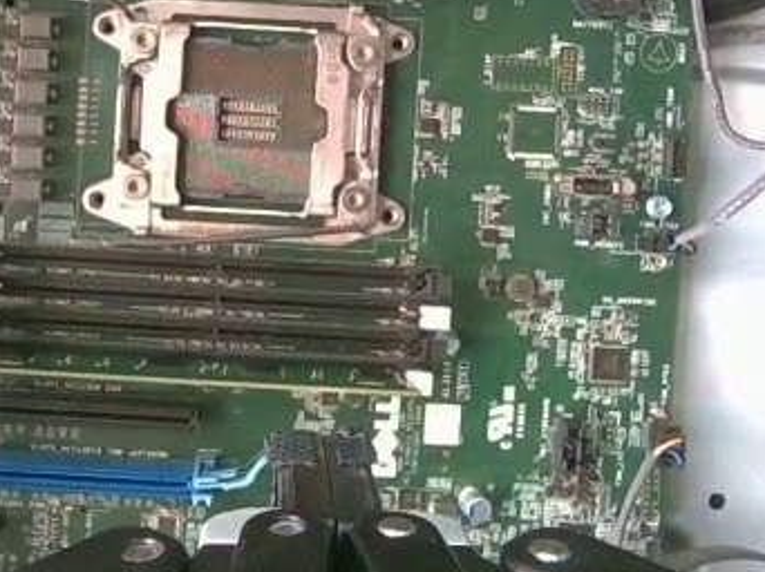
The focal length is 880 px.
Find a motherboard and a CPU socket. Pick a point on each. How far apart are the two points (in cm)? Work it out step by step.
Motherboard: pixel (200, 166), depth: about 28.1 cm
CPU socket: pixel (249, 103), depth: about 28.2 cm
Gap in the image plane: about 2.5 cm
Depth gap = 28.2 - 28.1 = 0.1 cm
Straight-line distance = sqrt(gap in the image plane^2 + depth gap^2) = sqrt(2.5^2 + 0.1^2) = 2.5 cm
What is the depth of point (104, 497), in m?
0.285
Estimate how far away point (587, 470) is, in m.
0.285
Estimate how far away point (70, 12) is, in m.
0.283
